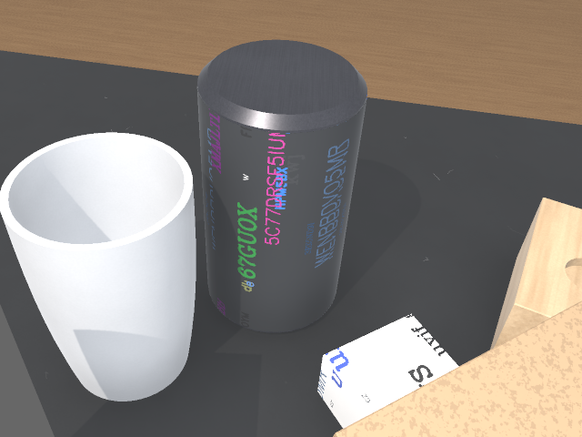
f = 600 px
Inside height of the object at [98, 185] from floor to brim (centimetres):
9.5 cm
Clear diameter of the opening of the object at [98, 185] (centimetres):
6.0 cm
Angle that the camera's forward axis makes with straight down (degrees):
48°
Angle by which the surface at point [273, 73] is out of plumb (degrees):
90°
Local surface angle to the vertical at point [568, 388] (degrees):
78°
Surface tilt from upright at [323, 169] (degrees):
0°
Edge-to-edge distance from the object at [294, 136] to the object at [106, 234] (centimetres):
1.1 cm
